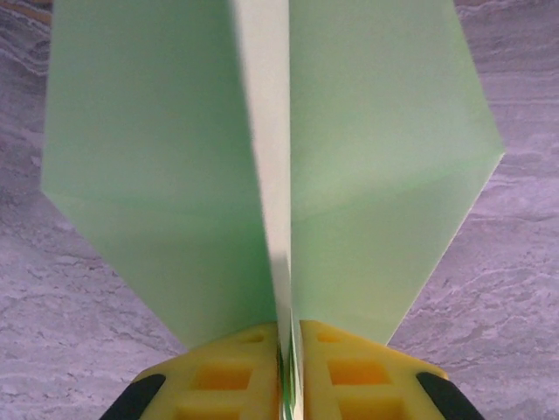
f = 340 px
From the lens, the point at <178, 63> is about 0.086 m away.
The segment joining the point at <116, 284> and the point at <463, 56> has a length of 0.119 m.
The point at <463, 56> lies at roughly 0.087 m from the camera.
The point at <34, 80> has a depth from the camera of 0.088 m.
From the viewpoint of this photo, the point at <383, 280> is 0.108 m away.
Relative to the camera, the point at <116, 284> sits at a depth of 0.107 m.
